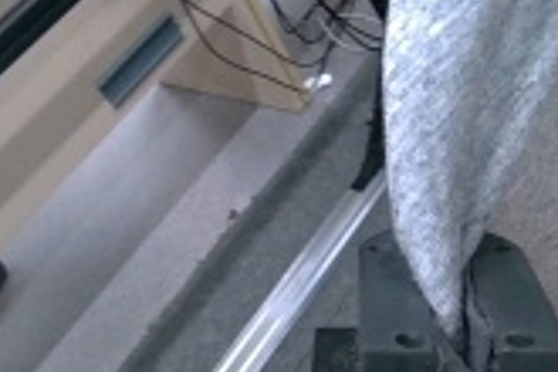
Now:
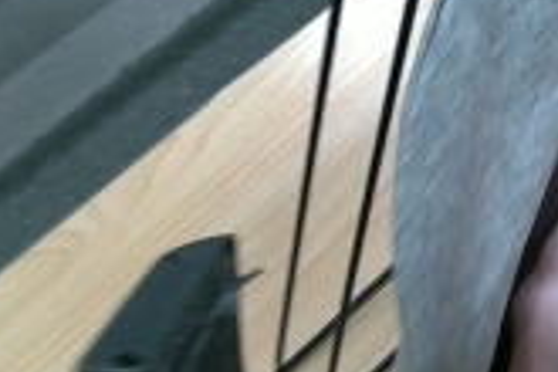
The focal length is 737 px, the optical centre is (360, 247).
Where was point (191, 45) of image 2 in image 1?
[205, 290]
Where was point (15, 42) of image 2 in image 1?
[48, 319]
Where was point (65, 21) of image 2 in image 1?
[89, 290]
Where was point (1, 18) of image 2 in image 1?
[32, 298]
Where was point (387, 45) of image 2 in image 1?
out of view
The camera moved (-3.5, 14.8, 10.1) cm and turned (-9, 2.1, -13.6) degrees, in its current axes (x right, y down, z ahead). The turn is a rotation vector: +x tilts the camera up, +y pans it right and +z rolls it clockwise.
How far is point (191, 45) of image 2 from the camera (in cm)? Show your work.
Match in image 1: (205, 290)
Lens distortion: small
Corrected for the turn = (205, 290) rotated by (9, -2.1, 13.6) degrees = (183, 133)
Parallax in y = 133 - 45 = 88 px
Pixels from centre = 133 - 247 = -114 px
Depth = (focal length × move down - pixels from centre × move ahead) / parallax = (737 × 14.8 - (-114) × 10.1) / 88 = (10907.6 - (-1151.4)) / 88 = 12059 / 88 = 137.0 cm
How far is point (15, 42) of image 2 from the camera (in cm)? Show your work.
Match in image 1: (48, 319)
Lens distortion: small
Corrected for the turn = (48, 319) rotated by (9, -2.1, 13.6) degrees = (20, 124)
Parallax in y = 124 - 42 = 82 px
Pixels from centre = 124 - 247 = -123 px
Depth = (focal length × move down - pixels from centre × move ahead) / parallax = (737 × 14.8 - (-123) × 10.1) / 82 = (10907.6 - (-1242.3)) / 82 = 12149.9 / 82 = 148.2 cm
